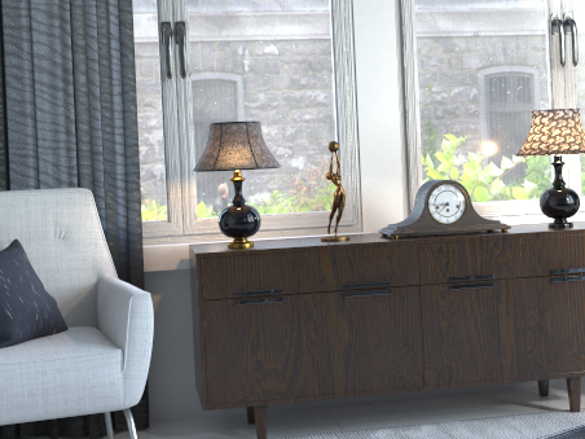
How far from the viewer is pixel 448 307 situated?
143 inches

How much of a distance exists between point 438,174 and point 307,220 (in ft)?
1.68

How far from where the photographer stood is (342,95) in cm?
405

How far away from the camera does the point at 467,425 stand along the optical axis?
368 cm

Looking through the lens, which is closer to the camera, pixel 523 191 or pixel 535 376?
pixel 535 376

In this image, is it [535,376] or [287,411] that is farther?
[287,411]

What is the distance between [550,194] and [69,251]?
1576mm

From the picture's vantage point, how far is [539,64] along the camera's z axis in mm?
4183

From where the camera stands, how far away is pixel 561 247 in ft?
12.1

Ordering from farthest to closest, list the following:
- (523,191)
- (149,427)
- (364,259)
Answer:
(523,191) > (149,427) > (364,259)

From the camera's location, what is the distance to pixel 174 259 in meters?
3.93

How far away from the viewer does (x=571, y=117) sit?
12.3ft

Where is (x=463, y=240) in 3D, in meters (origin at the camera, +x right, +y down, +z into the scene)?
(0.55, 0.07, 3.64)

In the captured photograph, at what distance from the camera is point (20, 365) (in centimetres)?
316

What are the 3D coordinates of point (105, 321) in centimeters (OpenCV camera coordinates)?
(-56, 30, 350)

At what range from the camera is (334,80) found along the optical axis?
4053 millimetres

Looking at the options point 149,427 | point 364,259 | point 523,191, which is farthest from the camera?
point 523,191

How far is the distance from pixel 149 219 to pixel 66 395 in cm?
96

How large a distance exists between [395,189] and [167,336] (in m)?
0.95

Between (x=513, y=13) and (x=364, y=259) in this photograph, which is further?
(x=513, y=13)

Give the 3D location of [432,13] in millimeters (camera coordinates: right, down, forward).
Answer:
(510, -747, 4113)

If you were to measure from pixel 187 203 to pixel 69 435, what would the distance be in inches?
33.7

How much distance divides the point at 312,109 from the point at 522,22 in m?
0.85
